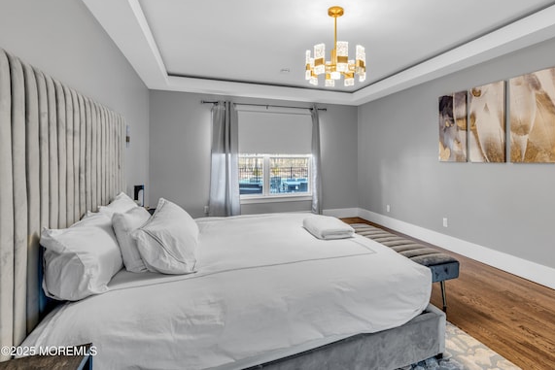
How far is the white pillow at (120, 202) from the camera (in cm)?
242.4
